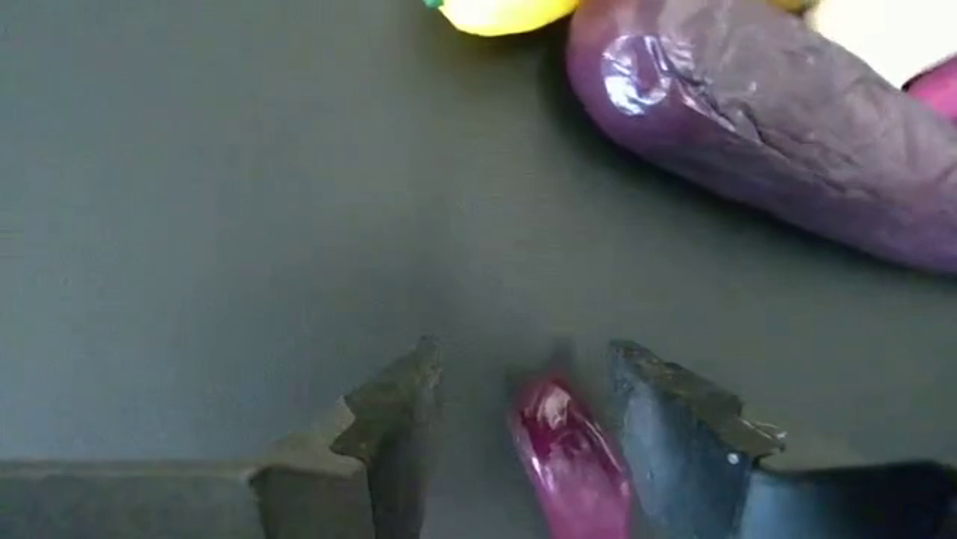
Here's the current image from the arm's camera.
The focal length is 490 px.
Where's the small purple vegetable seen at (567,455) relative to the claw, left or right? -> right
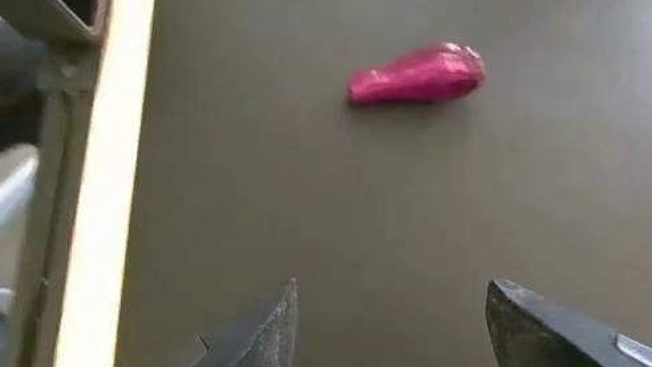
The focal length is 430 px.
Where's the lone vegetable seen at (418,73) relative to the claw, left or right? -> right
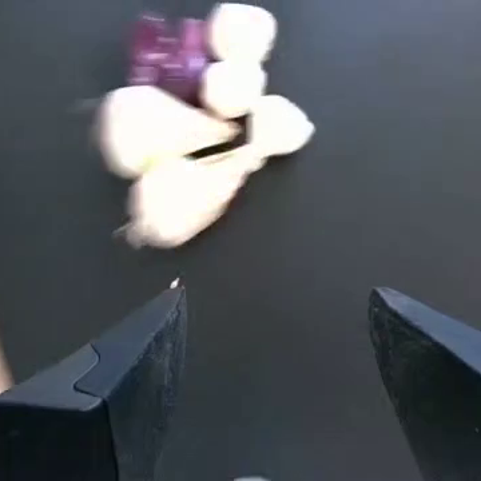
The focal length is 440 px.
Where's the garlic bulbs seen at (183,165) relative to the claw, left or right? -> left
